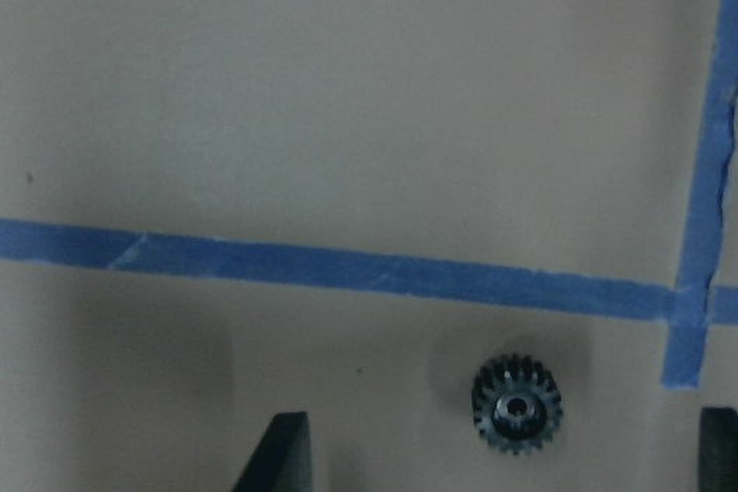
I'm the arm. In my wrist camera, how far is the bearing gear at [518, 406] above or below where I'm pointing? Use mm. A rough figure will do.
Up by 4 millimeters.
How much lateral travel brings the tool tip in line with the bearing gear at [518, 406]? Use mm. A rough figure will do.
Right by 4 millimeters.
